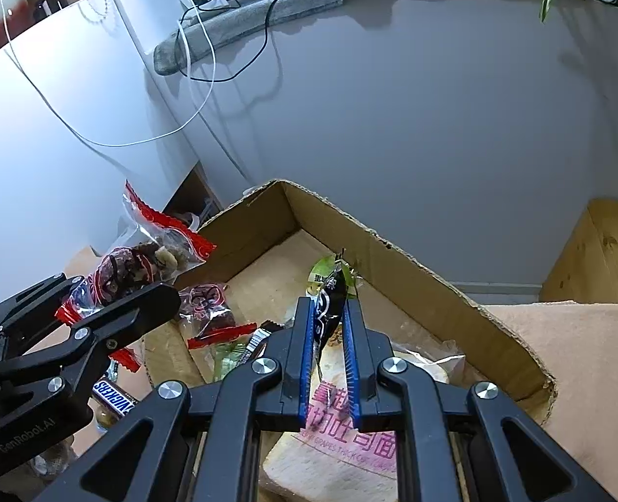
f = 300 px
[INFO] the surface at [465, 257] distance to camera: 0.73 m
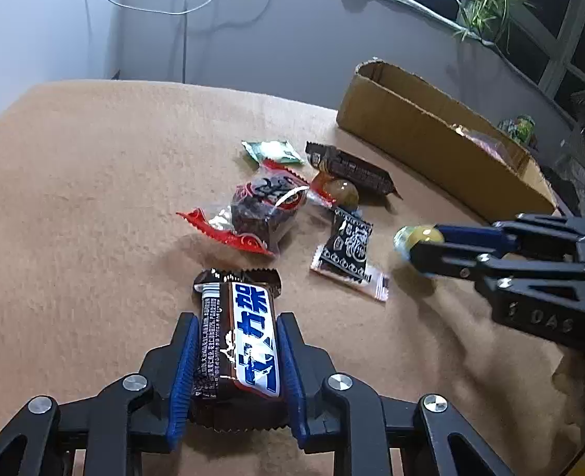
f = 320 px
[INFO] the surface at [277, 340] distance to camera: 0.11 m
